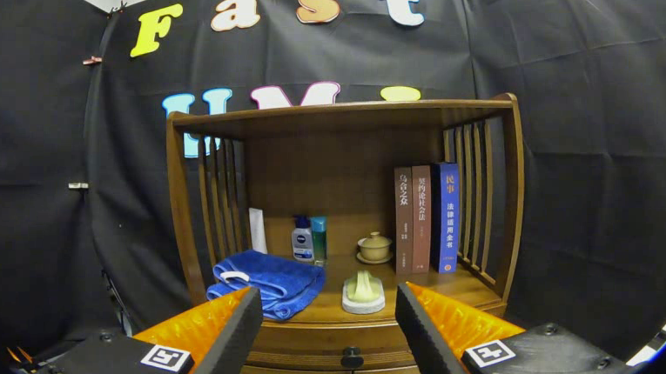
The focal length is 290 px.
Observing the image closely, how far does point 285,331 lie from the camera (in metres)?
0.416

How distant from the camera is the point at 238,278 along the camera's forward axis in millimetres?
473

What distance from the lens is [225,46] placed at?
1018 millimetres

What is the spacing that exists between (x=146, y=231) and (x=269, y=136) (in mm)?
851

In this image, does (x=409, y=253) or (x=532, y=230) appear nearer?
(x=409, y=253)

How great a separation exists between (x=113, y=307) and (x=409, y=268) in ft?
4.954

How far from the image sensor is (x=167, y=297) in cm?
109.7

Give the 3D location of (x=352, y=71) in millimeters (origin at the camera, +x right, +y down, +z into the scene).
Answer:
(78, -522, 1043)

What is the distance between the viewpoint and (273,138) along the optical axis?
0.731 meters

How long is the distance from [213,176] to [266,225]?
263mm

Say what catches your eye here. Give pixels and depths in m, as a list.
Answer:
- small lidded cup (374, 247): 0.655 m
- wooden cabinet (505, 211): 0.409 m
- scrub brush (364, 294): 0.447 m
- countertop (453, 285): 0.504 m

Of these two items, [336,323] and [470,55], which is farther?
[470,55]

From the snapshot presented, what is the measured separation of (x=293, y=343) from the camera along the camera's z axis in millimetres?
418

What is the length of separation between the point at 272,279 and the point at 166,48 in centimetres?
124.4

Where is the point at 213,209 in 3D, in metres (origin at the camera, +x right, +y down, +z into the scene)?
(-0.245, 0.055, 0.553)

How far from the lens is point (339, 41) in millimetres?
1038

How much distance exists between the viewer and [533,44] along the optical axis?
2.494 ft
